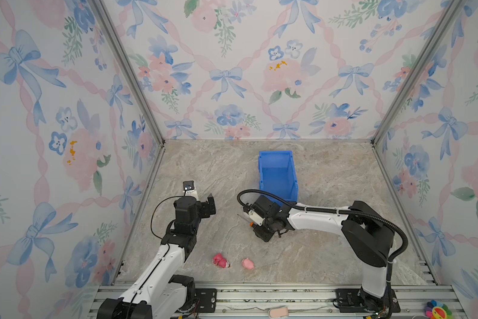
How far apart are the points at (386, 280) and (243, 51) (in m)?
0.911
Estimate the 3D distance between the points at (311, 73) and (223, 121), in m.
0.485
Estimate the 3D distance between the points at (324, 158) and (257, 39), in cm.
63.7
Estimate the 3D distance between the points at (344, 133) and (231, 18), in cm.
79.2
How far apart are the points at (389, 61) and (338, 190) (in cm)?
57.5
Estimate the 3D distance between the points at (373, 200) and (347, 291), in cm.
41.7
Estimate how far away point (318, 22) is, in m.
0.821
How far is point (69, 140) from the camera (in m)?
0.631
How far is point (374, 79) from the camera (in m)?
0.986
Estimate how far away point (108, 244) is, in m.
0.832
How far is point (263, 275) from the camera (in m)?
0.809
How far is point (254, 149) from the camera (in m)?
1.194
